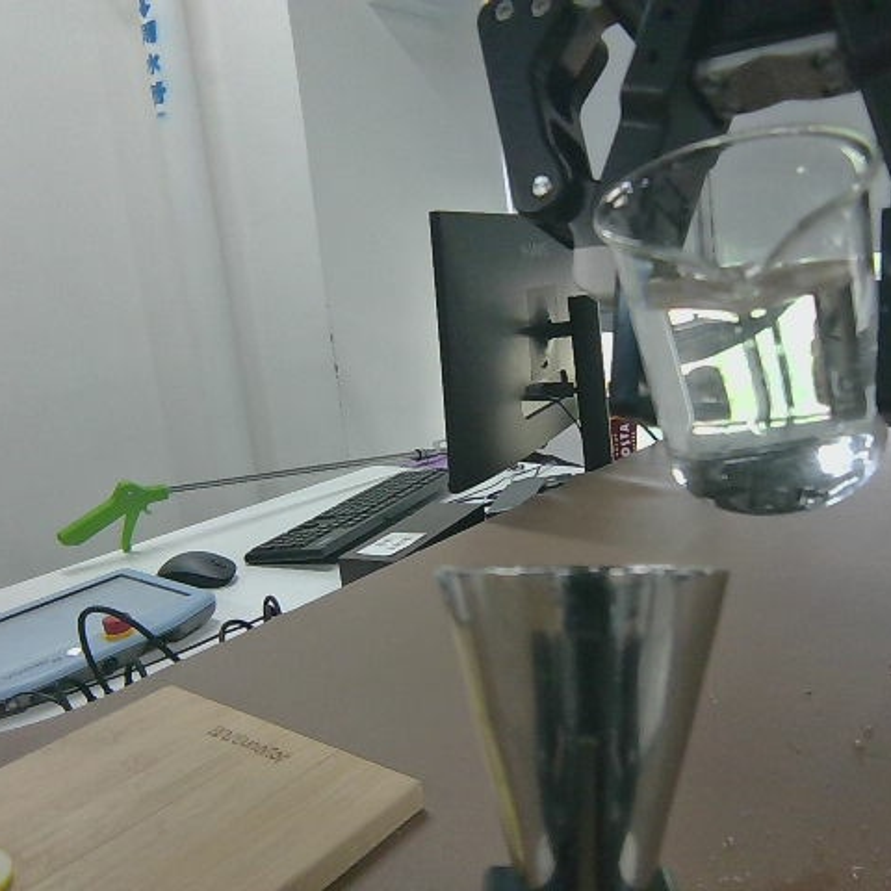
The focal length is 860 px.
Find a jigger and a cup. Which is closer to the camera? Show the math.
Jigger: at (581, 658), depth ≈ 12.6 cm
Cup: at (739, 236), depth ≈ 15.6 cm
Depths: 12.6 < 15.6
Answer: jigger
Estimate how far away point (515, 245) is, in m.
1.119
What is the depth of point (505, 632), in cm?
12.9
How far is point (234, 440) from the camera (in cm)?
270.1
